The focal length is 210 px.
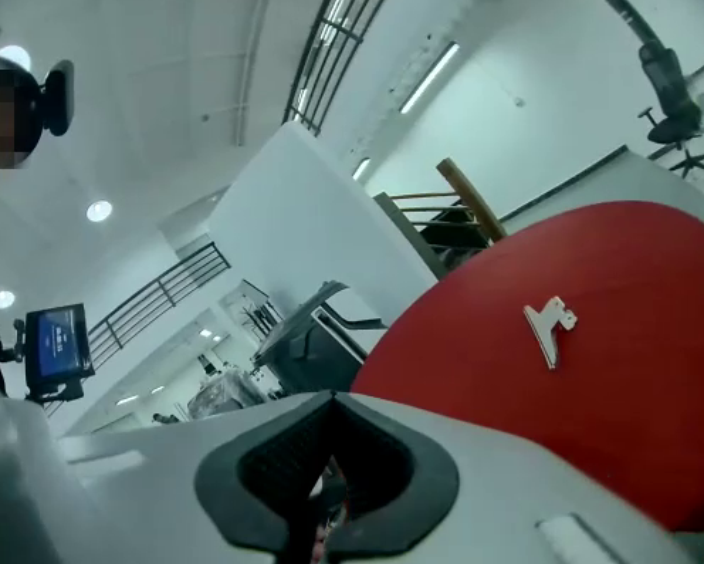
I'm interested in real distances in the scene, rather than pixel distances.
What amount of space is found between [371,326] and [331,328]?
0.26 metres

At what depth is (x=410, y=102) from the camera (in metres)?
2.51

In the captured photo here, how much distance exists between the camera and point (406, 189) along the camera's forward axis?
3.88 meters

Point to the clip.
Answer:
(548, 327)

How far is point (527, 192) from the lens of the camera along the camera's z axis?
8.676 feet

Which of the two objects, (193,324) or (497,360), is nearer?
(497,360)

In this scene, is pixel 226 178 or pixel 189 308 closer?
pixel 189 308

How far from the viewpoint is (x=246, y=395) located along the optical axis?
4.733 feet

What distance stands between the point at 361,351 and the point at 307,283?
1.16 metres

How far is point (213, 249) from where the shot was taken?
4821 millimetres

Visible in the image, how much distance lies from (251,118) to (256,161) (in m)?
4.96

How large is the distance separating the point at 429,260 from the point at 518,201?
277.4 centimetres

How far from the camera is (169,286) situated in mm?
3989

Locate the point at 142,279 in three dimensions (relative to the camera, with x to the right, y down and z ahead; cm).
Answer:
(-478.0, -11.1, 367.6)

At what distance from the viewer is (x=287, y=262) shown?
2177mm

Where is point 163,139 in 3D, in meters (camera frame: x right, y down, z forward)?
(-4.104, -3.241, 3.290)

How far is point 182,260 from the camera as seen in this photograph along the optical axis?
424.8 cm
